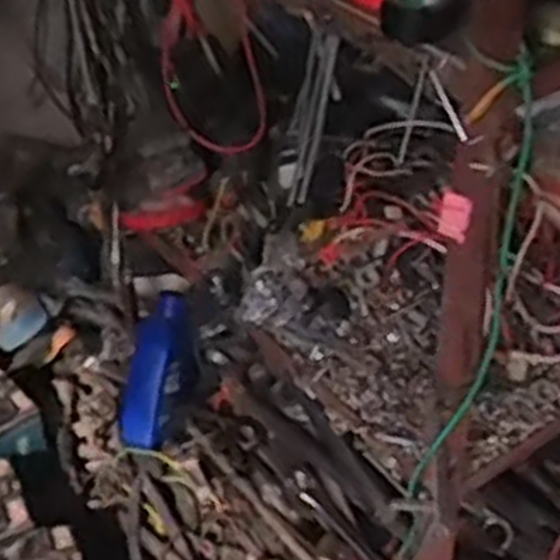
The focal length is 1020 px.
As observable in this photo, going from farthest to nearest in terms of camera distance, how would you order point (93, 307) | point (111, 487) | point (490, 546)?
point (93, 307) → point (111, 487) → point (490, 546)

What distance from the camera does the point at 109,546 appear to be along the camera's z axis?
1.236 m

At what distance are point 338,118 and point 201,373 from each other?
44.5cm

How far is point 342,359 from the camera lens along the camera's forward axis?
1.013m

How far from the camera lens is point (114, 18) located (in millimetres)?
1059

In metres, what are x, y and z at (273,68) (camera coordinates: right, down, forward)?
(-0.006, -0.195, 0.929)

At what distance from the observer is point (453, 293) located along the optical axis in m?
0.768

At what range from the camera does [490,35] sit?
65.0cm

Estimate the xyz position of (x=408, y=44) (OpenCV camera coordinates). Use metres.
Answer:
(0.089, -0.163, 0.702)

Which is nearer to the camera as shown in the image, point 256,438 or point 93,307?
point 256,438

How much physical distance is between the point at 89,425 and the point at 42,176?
413 mm

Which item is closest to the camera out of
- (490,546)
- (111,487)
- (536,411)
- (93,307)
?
(536,411)

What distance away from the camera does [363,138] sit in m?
1.034

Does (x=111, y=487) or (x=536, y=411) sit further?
(x=111, y=487)

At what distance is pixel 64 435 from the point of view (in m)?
1.379

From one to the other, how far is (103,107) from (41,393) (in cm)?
46.7

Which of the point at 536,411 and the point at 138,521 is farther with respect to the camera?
the point at 138,521

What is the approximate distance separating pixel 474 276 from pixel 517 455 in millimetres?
274

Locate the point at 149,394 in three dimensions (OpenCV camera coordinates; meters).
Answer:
(-0.173, 0.152, 1.351)

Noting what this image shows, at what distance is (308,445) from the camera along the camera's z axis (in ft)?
4.239

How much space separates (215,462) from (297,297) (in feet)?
1.197

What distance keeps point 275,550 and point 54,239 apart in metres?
0.600

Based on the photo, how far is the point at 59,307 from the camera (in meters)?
1.449
